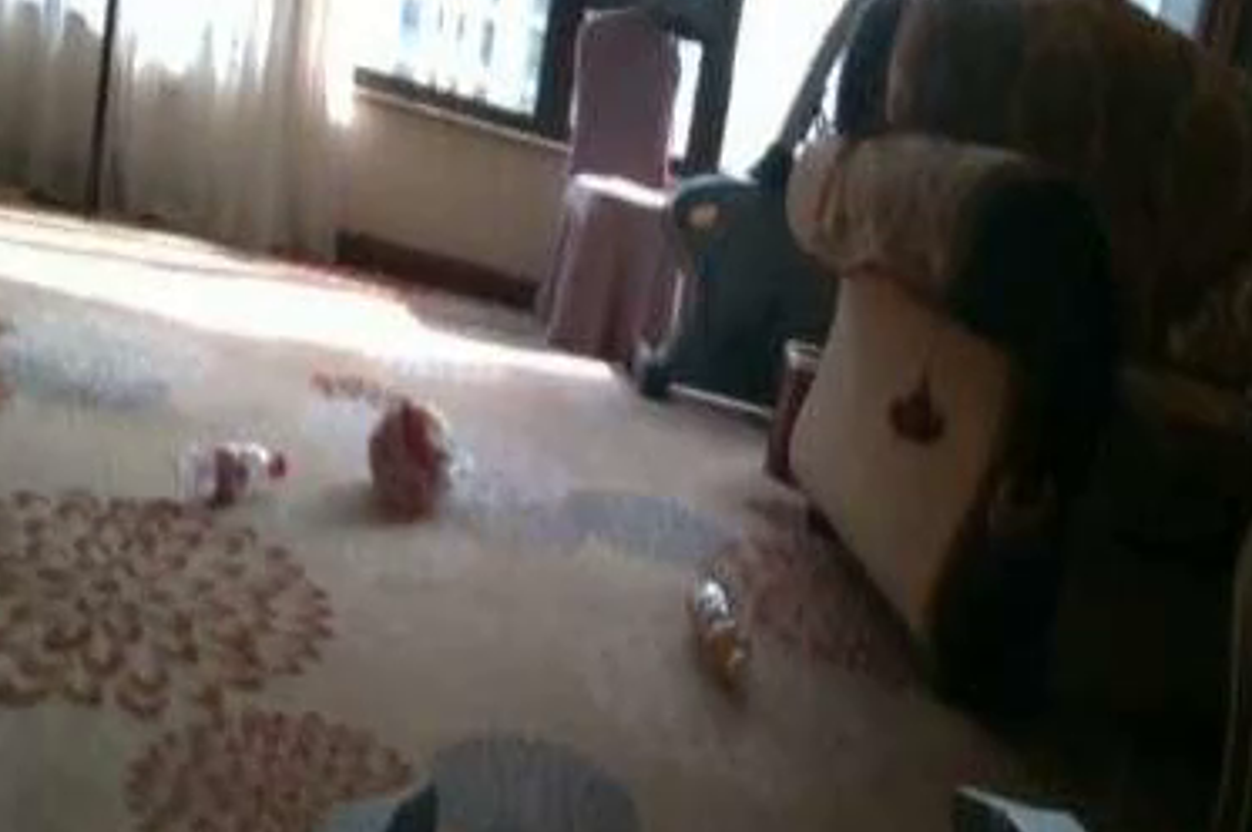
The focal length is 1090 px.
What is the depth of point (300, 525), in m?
1.727
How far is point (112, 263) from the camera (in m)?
3.036
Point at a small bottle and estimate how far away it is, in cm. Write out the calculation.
Position in the image: (219, 474)
Opposite edges: (182, 474), (283, 474)
Size in the image = 283 − 182 = 101 px
Physical size ≈ 16.7 cm
Depth = focal length × physical size ÷ size in the image = 1090 × 16.7 ÷ 101 = 180.2 cm
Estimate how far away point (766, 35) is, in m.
4.235
